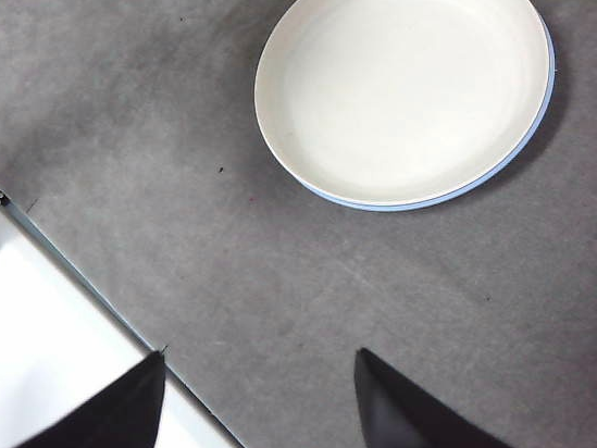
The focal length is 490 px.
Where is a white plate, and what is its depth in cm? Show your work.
Location: (407, 92)
Edge pixels: (255, 100), (549, 100)
Size in pixels = 549 - 255 = 294 px
True size ~ 20.4 cm
Distance = focal length * true size / size in pixels = 490 * 20.4 / 294 = 34.0 cm
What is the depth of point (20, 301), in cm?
46.2
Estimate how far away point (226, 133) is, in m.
0.430
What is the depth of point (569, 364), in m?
0.287
